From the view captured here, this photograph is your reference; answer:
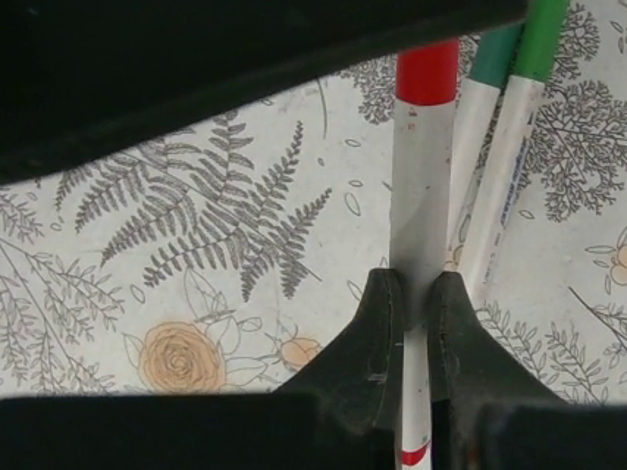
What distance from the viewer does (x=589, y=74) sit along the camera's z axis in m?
0.207

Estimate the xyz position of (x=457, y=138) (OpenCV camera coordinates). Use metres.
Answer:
(0.053, -0.035, 0.226)

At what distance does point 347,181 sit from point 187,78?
0.180 meters

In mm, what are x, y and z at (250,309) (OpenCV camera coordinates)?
(-25, 30, 273)

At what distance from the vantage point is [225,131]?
0.850 ft

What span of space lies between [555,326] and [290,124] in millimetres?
128

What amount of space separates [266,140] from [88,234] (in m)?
0.093

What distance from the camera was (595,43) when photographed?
20.4 cm

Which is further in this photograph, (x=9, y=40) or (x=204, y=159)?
(x=204, y=159)

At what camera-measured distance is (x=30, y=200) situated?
0.977ft

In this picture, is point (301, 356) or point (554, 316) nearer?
point (554, 316)

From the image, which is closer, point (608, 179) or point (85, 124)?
point (85, 124)

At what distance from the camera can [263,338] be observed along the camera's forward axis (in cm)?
27.4

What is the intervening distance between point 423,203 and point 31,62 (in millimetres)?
85

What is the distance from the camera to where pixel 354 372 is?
3.43 inches

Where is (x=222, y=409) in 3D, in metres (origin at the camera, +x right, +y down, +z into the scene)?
(-0.005, 0.009, 0.036)

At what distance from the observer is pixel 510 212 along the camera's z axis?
0.742 feet

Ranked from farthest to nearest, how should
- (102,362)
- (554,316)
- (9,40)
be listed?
(102,362) > (554,316) > (9,40)

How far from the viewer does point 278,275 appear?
26.5 centimetres

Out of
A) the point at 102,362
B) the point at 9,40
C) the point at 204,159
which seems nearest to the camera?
the point at 9,40

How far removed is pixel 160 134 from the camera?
0.216ft

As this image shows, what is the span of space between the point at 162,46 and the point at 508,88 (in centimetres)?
16.8

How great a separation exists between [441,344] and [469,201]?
0.144 meters
